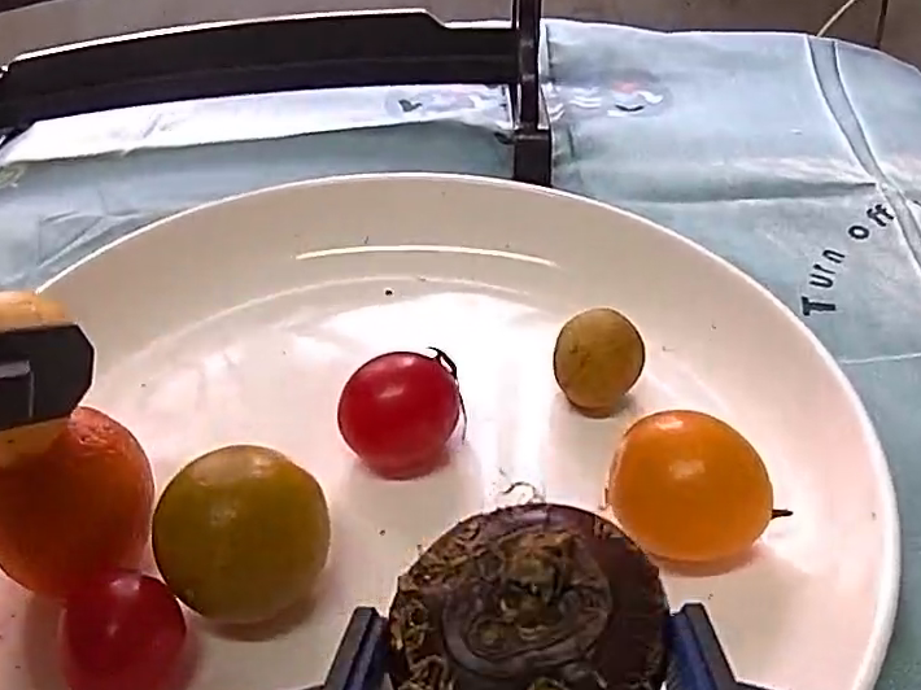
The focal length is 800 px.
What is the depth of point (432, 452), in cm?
20.5
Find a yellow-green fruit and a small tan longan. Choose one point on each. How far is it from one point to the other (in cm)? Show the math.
Yellow-green fruit: pixel (240, 537), depth ≈ 15.6 cm
Small tan longan: pixel (599, 359), depth ≈ 22.2 cm
Gap in the image plane ≈ 8.9 cm
Depth gap = 22.2 - 15.6 = 6.6 cm
Distance = √(gap in the image plane² + depth gap²) = √(8.9² + 6.6²) = 11.1 cm
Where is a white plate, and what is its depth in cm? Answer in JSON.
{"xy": [283, 282], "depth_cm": 26.5}
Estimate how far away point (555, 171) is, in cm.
36.0
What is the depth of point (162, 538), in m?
0.157
